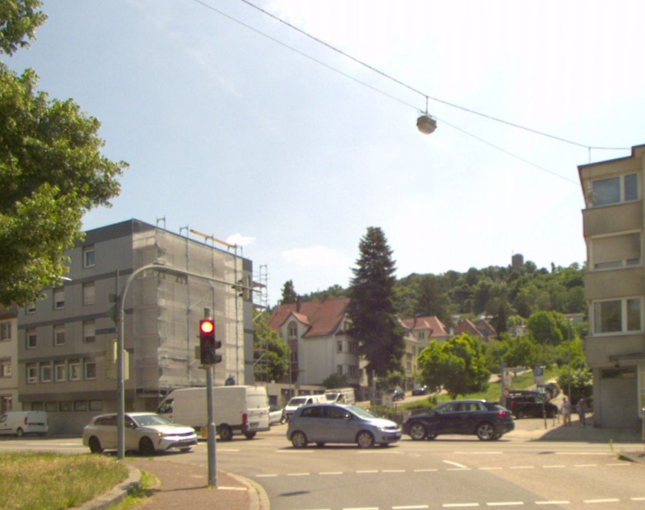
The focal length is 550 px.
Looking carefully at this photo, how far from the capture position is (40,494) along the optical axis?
8.35 metres

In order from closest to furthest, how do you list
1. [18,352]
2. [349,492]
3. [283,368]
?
[349,492], [18,352], [283,368]

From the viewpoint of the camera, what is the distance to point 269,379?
6258 centimetres

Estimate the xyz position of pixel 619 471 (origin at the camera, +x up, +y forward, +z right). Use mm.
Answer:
(-4449, 10594, 6355)

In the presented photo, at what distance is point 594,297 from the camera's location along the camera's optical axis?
24.7 metres

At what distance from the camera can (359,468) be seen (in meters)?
12.9

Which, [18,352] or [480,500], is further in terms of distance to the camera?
[18,352]

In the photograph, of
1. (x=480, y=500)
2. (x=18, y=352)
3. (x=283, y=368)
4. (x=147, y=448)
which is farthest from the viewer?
(x=283, y=368)

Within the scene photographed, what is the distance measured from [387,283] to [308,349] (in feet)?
43.1

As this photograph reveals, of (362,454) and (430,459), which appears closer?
(430,459)

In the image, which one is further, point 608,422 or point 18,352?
point 18,352

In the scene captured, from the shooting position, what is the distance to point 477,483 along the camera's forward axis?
385 inches

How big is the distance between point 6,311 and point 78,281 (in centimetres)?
3566

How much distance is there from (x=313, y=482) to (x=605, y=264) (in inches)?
782

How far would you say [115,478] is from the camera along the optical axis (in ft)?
31.4

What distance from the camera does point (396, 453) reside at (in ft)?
53.0

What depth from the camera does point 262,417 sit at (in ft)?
82.9

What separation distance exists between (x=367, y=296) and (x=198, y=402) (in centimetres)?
4566

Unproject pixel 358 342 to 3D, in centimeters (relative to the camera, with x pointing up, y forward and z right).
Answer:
(-1113, 7112, 488)

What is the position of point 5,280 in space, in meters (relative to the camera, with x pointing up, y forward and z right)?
(-0.51, 9.99, -5.28)

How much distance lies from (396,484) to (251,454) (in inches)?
342

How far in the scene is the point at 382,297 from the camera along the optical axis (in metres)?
73.4

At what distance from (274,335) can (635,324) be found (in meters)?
45.5
